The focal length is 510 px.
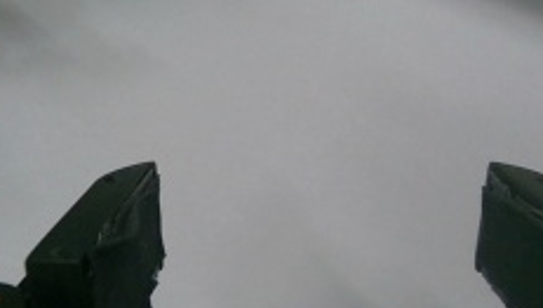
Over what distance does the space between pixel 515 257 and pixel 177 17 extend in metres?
0.227

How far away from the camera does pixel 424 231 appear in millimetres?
171

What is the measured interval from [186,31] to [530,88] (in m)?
0.161

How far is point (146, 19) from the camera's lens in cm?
27.3

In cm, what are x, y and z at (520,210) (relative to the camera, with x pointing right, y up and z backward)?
(3.8, -0.9, -7.8)

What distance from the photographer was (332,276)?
0.167 m

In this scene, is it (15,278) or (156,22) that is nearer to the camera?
(15,278)

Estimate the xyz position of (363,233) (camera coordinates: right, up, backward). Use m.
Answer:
(0.031, -0.027, -0.174)

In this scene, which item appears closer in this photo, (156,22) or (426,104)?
(426,104)

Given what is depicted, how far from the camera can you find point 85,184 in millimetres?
209

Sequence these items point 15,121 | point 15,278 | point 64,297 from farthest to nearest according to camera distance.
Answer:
point 15,121 > point 15,278 > point 64,297

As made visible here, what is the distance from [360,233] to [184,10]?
0.161 metres

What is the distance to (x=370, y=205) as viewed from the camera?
0.593 ft

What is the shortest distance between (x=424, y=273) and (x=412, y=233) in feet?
0.048

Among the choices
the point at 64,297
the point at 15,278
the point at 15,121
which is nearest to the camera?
the point at 64,297

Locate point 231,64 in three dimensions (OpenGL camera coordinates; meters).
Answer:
(-0.019, 0.042, -0.240)

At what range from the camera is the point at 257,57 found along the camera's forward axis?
240 mm

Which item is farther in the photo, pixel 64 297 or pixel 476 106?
pixel 476 106

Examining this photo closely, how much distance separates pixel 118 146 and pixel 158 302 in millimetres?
77

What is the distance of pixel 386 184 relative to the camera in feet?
0.607

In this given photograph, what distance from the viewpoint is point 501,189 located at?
0.271ft

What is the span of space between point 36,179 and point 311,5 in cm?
15.2

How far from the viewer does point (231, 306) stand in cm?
16.6
